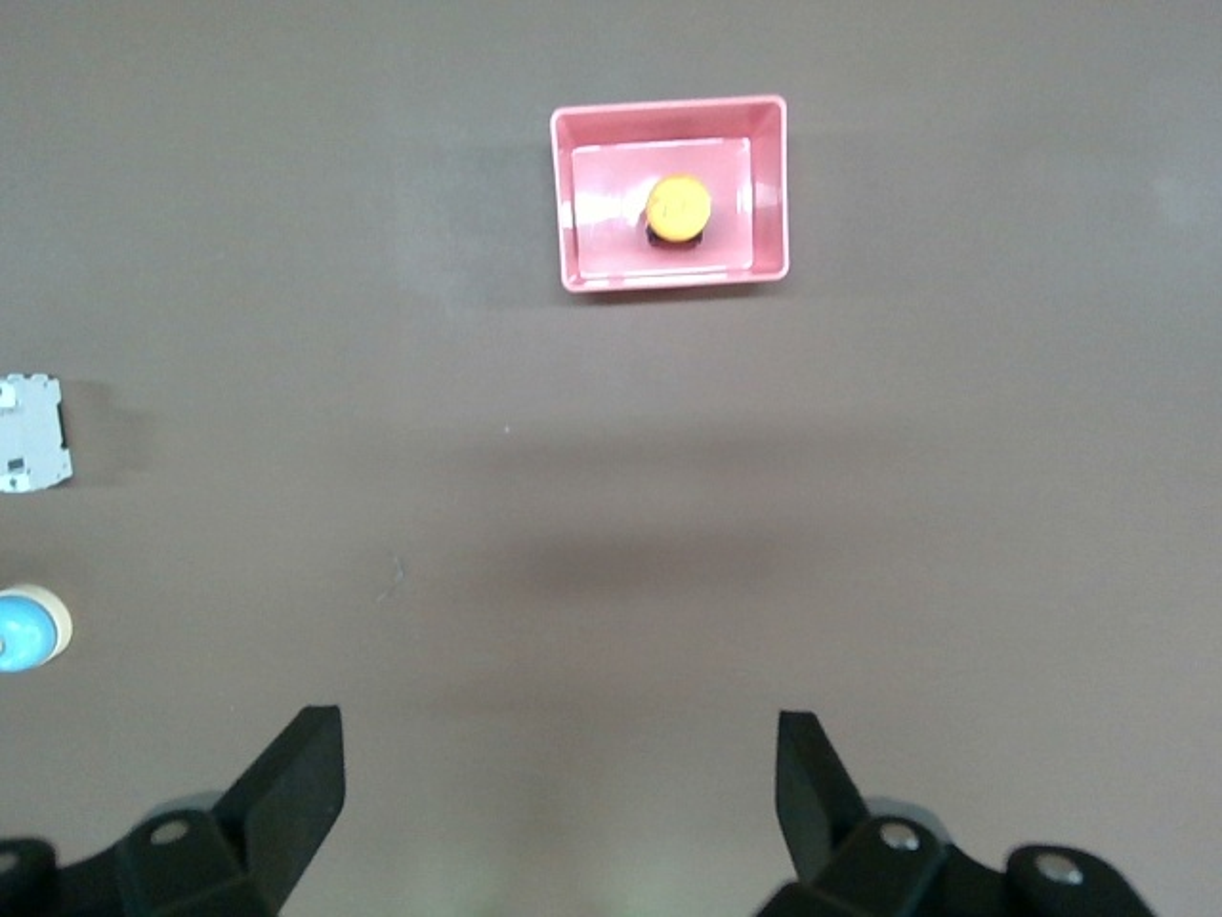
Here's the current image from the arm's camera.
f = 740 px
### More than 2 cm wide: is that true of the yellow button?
Yes

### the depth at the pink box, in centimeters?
Around 51.2 cm.

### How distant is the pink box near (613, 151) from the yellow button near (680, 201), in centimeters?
It comes to 9.7 cm.

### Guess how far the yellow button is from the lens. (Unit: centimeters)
Close to 44.6 cm.

